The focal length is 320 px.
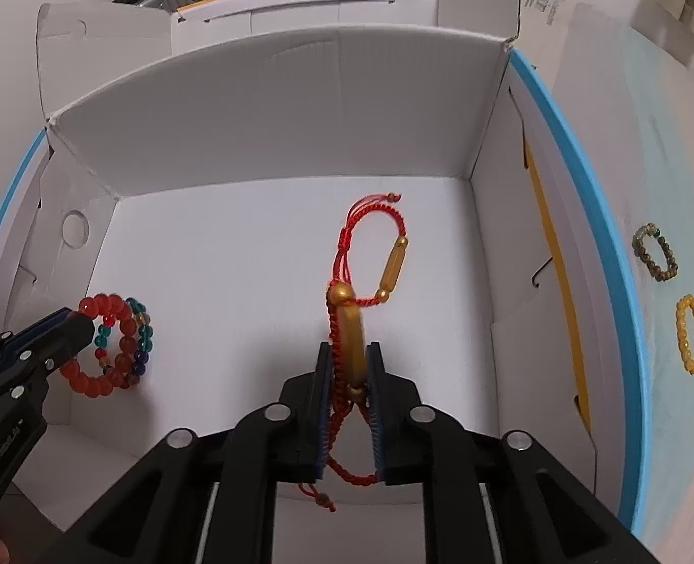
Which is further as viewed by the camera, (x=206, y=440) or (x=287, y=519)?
(x=287, y=519)

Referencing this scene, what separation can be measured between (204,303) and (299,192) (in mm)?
105

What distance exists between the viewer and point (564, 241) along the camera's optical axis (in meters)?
0.097

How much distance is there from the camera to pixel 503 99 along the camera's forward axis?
13.7 centimetres

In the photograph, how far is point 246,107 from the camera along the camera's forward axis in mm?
168

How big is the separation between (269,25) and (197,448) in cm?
41.5

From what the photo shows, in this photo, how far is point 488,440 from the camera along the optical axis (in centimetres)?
6.8

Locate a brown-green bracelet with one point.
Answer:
(654, 252)

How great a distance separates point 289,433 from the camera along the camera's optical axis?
0.072m

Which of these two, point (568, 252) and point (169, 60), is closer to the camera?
point (568, 252)

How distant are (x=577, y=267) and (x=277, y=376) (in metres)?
0.163

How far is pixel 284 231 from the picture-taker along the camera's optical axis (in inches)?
8.42

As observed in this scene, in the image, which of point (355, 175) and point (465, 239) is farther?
point (355, 175)

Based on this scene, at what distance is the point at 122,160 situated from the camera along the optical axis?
198mm

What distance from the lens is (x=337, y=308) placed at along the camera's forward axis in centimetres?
10.2

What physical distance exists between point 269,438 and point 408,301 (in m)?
0.137

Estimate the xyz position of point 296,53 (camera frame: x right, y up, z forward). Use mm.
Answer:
(-28, 122, 135)

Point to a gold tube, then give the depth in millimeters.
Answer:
[350, 331], 100 millimeters

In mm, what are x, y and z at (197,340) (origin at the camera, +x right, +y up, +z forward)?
(-99, -39, 190)
